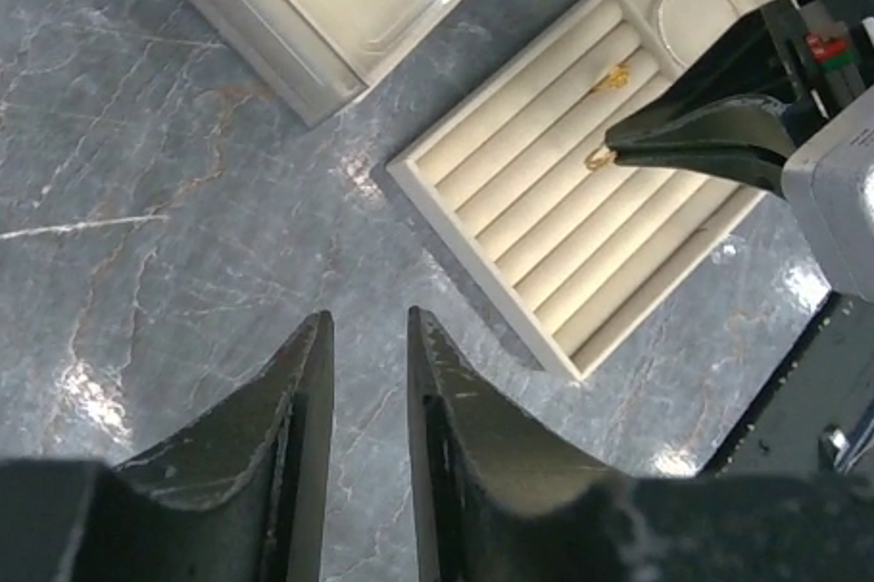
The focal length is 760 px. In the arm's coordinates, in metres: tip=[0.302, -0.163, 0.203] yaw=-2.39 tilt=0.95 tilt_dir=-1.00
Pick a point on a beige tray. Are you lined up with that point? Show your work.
Beige tray: pixel (571, 248)
Going straight down, the gripper lands at: (268, 291)
Gap right in the picture ≈ 0.144 m
Gap up in the picture ≈ 0.018 m
Picture right, in the arm's axes = (cos(yaw), sin(yaw)) = (cos(-2.39), sin(-2.39)) = (-0.731, -0.683)
Picture up, in the arm's axes = (-sin(yaw), cos(yaw)) = (0.683, -0.731)
Move = gap right × picture right + gap up × picture up = 0.144 × (-0.731, -0.683) + 0.018 × (0.683, -0.731) = (-0.093, -0.112) m
Goal = tip + move = (0.302, -0.163) + (-0.093, -0.112) = (0.209, -0.275) m
Length of the move = √((-0.093)² + (-0.112)²) = 0.146 m
Lined up (within 0.02 m)? 0.146 ≥ 0.02, so no
